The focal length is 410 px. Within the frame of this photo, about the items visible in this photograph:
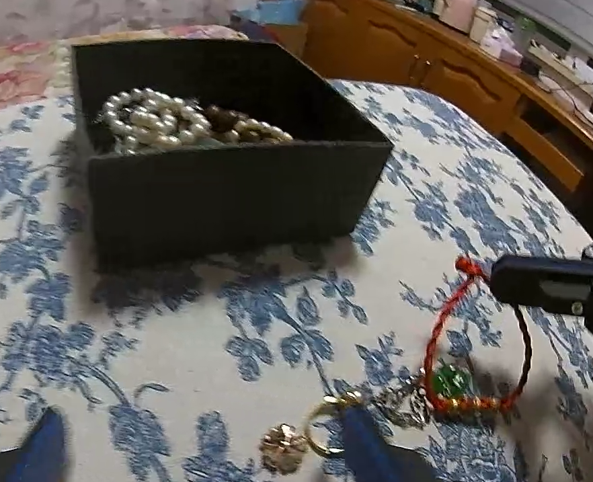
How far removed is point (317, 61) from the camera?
182.2 centimetres

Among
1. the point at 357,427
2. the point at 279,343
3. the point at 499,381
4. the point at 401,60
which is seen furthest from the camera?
the point at 401,60

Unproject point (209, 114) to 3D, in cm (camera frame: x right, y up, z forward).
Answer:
(-5.1, 8.0, 24.7)

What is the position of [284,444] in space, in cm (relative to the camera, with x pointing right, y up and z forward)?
(-0.2, -6.8, 12.8)

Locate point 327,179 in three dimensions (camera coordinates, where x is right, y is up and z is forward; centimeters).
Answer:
(1.3, 2.6, 17.4)

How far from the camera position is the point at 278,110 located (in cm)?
25.6

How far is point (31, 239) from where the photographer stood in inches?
6.18

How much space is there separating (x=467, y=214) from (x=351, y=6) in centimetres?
164.2

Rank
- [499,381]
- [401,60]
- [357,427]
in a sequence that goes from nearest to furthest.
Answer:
[357,427] < [499,381] < [401,60]

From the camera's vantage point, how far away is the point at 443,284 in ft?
0.698

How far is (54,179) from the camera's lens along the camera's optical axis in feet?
0.620

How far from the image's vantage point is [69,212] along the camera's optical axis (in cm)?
17.5

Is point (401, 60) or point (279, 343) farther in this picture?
point (401, 60)

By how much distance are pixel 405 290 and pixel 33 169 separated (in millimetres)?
205

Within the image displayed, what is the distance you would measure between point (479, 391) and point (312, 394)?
8.4 cm

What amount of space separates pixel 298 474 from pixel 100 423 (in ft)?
0.225

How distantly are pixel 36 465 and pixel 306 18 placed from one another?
6.766ft

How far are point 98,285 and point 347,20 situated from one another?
1.792m

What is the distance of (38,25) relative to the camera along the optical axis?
1468 millimetres

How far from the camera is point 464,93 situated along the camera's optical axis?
129.8cm

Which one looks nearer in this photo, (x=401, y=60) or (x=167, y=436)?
(x=167, y=436)

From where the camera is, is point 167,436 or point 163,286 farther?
point 163,286

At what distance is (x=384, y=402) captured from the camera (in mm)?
151
